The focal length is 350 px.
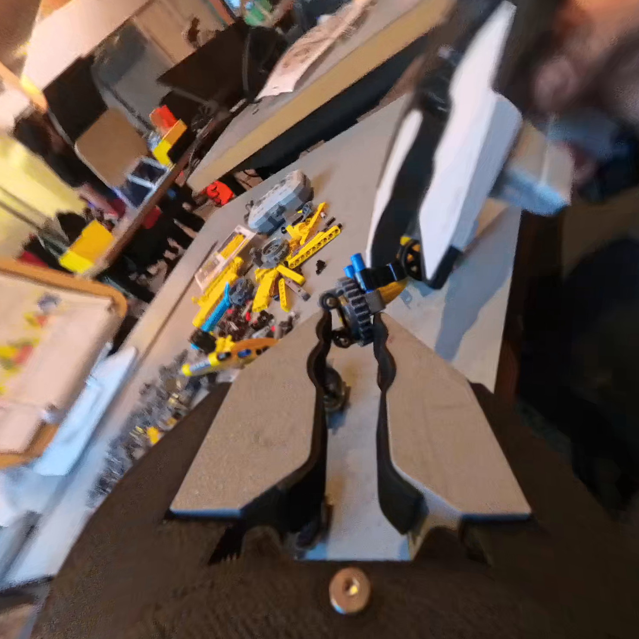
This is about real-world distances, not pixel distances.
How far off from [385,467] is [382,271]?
0.089 metres

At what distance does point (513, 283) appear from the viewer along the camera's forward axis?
0.208m

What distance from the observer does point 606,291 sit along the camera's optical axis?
0.247 m

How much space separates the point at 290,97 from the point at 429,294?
50.2 cm

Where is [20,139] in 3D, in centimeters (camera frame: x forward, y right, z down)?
(198.9, -146.3, -87.7)

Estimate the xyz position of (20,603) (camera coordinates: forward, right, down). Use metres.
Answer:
(0.293, -0.242, 0.235)

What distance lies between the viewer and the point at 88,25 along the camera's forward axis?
5555 mm

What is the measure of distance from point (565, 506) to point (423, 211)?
10.3cm

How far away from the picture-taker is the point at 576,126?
0.155 m

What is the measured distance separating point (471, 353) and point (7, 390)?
58.8 centimetres

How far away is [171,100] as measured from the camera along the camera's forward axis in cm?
394.4

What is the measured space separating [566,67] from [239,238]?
21.85 inches

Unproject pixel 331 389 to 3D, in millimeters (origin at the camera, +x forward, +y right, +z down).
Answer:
(232, 10, 49)

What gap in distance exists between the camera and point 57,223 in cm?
280.2

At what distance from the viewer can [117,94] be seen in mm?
5558

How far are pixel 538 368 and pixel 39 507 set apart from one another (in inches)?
27.46

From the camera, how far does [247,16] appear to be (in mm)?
3282

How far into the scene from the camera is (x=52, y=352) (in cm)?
55.5
